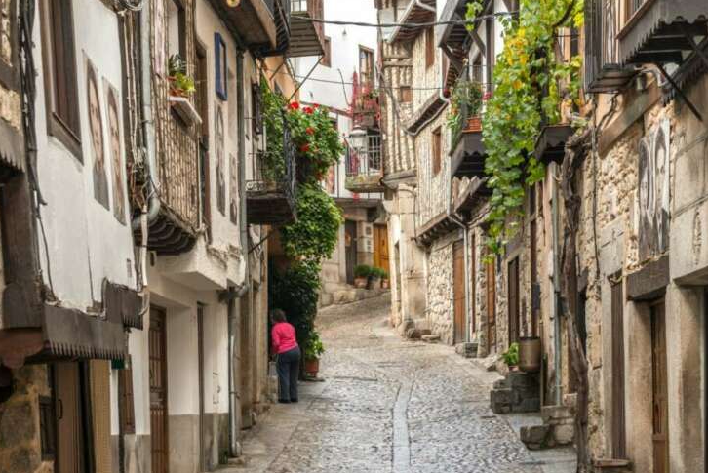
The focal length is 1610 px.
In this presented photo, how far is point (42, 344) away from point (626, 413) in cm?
791

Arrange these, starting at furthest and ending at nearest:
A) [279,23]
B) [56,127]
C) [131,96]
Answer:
1. [279,23]
2. [131,96]
3. [56,127]

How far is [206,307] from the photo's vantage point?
715 inches

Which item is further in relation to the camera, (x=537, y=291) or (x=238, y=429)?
(x=537, y=291)

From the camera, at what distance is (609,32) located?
14021 mm

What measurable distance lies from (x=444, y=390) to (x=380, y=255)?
22.4 m

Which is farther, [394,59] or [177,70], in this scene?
[394,59]

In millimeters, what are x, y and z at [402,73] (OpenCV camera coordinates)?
(1188, -4008, 39599)

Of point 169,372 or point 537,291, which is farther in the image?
point 537,291

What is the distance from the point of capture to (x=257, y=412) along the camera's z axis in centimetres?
2130

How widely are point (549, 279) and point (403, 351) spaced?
465 inches

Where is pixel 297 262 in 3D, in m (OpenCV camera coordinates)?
(-0.89, 0.42, 25.50)

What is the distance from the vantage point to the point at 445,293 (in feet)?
113

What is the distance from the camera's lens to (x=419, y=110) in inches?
1424

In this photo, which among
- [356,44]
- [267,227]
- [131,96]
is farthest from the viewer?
[356,44]

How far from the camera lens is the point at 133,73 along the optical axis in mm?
11738

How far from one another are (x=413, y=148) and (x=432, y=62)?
3491mm

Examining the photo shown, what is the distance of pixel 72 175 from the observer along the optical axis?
907cm

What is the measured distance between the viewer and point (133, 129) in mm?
11508

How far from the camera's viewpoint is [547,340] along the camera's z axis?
20808 millimetres

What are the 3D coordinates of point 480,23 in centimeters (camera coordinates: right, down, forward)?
(211, -356, 2694)

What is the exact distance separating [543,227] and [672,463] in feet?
31.7

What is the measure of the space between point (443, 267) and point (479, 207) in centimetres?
478
